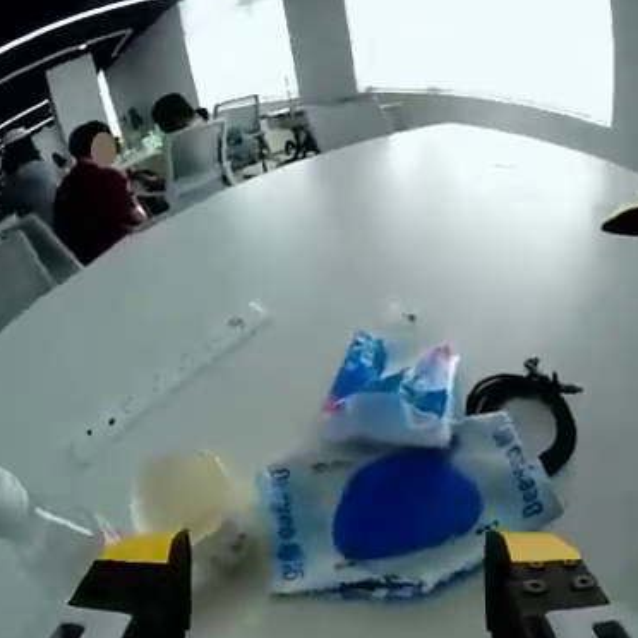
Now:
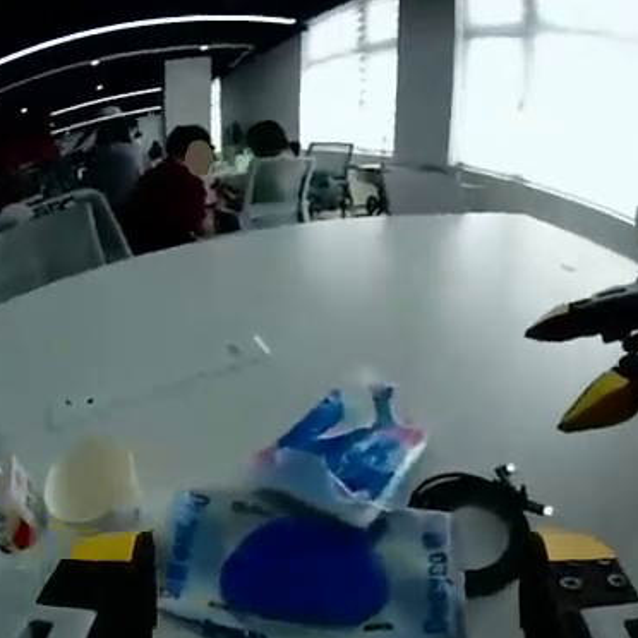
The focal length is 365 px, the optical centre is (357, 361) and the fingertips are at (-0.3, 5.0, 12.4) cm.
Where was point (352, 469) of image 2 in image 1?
[413, 397]
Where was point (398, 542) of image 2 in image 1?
[475, 449]
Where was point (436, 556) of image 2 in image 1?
[512, 450]
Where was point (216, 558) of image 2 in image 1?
[321, 523]
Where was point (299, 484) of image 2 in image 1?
[379, 424]
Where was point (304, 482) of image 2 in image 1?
[383, 421]
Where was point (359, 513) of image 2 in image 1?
[436, 434]
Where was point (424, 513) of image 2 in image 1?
[485, 417]
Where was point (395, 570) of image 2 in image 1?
[480, 474]
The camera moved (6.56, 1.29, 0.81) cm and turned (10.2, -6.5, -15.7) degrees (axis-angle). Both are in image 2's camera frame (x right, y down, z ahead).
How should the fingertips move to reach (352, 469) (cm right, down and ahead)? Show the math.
In image 1: (413, 397)
Lens distortion: small
Corrected for the turn = (413, 397) rotated by (-10.2, 6.5, 15.7) degrees = (437, 486)
Parallax in x = 437 − 352 = 85 px
Pixels from centre = 437 − 357 = 80 px
Depth = (focal length × move right − pixels from centre × move ahead) / parallax = (365 × 6.56 − 80 × 0.81) / 85 = (2394.4 − 64.8) / 85 = 2329.6 / 85 = 27.4 cm
Right of the camera ≈ -0.4 cm
Down from the camera ≈ 8.4 cm
From the fingertips = (right, down, depth) − fingertips = (-0.4, 8.4, 27.4) − (-0.3, 5.0, 12.4) = (-0.1, 3.4, 15.0) cm
If I closed now, would that point be between the fingertips? no
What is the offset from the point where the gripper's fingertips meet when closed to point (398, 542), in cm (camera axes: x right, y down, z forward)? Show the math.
In image 1: (475, 449)
Lens distortion: large, but it mostly cancels out here
Corrected for the turn = (475, 449) rotated by (-10.2, 6.5, 15.7) degrees = (491, 565)
Parallax in x = 491 − 398 = 93 px
Pixels from centre = 491 − 357 = 134 px
Depth = (focal length × move right − pixels from centre × move ahead) / parallax = (365 × 6.56 − 134 × 0.81) / 93 = (2394.4 − 108.54) / 93 = 2285.86 / 93 = 24.6 cm
Right of the camera ≈ 3.1 cm
Down from the camera ≈ 13.5 cm
From the fingertips = (right, down, depth) − fingertips = (3.1, 13.5, 24.6) − (-0.3, 5.0, 12.4) = (3.4, 8.5, 12.2) cm
If I closed now, would that point be between the fingertips? no
